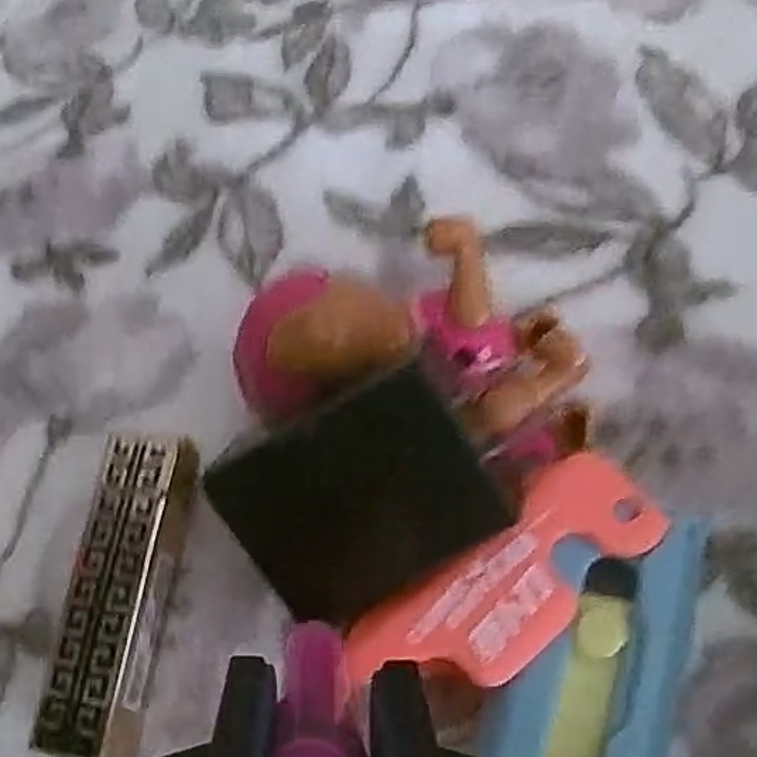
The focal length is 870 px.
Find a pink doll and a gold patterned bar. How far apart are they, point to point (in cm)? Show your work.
Pink doll: pixel (383, 322), depth: about 18.4 cm
Gold patterned bar: pixel (117, 612), depth: about 18.8 cm
Difference in the image plane: about 8.6 cm
Depth difference = 18.8 - 18.4 = 0.4 cm
Straight-line distance = sqrt(difference in the image plane^2 + depth difference^2) = sqrt(8.6^2 + 0.4^2) = 8.6 cm
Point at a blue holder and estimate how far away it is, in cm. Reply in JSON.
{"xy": [581, 661], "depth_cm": 16.1}
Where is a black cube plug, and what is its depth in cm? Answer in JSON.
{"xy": [362, 506], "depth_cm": 16.3}
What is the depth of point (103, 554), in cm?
19.5
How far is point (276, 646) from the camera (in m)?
0.192
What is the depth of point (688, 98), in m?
0.237
